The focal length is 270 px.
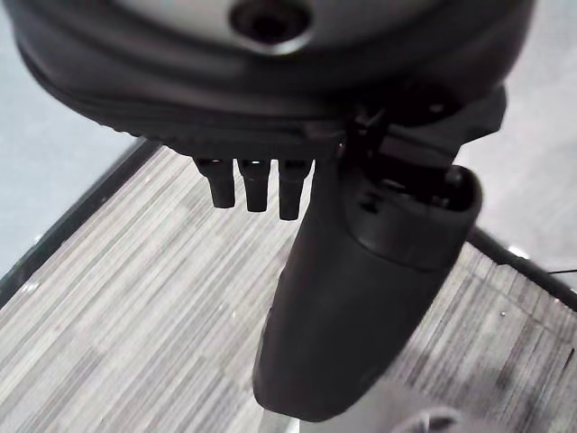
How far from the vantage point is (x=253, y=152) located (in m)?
0.061

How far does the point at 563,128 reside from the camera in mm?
346

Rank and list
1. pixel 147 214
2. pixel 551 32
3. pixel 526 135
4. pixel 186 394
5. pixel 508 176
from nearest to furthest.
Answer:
pixel 551 32, pixel 526 135, pixel 508 176, pixel 186 394, pixel 147 214

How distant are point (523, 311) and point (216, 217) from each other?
2.361 feet

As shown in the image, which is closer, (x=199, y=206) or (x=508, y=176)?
(x=508, y=176)

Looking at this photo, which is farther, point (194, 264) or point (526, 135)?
point (194, 264)

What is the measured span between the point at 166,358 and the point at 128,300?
0.509ft

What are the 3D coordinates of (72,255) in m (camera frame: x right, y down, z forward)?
(-0.510, 0.071, 0.642)

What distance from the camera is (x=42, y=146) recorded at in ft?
1.577

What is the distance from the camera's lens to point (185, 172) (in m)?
0.680

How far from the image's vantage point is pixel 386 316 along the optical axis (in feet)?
0.287

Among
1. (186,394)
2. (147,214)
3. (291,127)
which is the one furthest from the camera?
(147,214)

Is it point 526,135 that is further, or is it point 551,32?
point 526,135

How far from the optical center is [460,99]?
0.045 meters

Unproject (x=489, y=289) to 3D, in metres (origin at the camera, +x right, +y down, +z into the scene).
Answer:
(0.449, 0.140, 0.596)

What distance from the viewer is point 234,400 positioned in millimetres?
547

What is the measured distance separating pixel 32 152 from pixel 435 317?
0.844 m

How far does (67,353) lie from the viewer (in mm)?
586

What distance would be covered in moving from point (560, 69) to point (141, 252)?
30.56 inches

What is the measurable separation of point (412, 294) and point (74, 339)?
75.6 centimetres

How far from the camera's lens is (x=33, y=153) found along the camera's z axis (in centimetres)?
47.5

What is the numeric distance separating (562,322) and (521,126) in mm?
482

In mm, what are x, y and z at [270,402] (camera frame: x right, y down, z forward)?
(-8, 86, 131)
